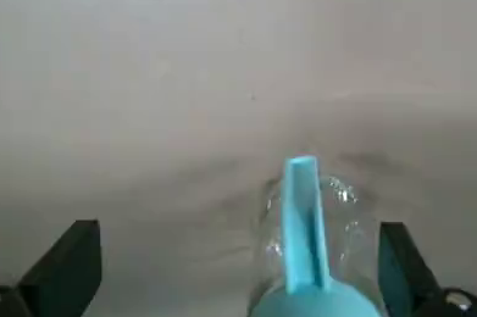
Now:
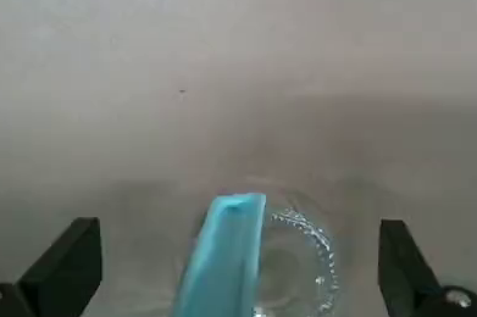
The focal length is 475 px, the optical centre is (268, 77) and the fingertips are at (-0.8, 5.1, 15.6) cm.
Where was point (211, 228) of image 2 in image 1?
[283, 177]
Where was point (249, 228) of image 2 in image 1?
[311, 180]
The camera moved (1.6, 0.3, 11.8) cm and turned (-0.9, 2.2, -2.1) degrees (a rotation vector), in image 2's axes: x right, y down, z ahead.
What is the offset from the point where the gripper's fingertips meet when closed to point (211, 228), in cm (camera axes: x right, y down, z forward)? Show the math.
In image 1: (283, 177)
Lens distortion: small
With the camera's turn undone = (283, 177) rotated by (0.9, -2.2, 2.1) degrees = (261, 169)
Parallax in y = 169 - 228 = -59 px
Pixels from centre = 169 - 77 = 92 px
Depth = (focal length * move down - pixels from centre * move ahead) / parallax = (475 * 0.3 - 92 * 11.8) / (-59) = (142.5 - 1085.6) / (-59) = -943.1 / (-59) = 16.0 cm
Right of the camera = (x - centre x) * depth / focal length = (211 - 268) * 16.0 / 475 = -1.9 cm
Down from the camera = (y - centre y) * depth / focal length = (228 - 77) * 16.0 / 475 = 5.1 cm
From the fingertips = (right, down, depth) - fingertips = (-1.9, 5.1, 16.0) - (-0.8, 5.1, 15.6) = (-1.1, 0.0, 0.4) cm
If I closed now, would that point be between the fingertips? yes
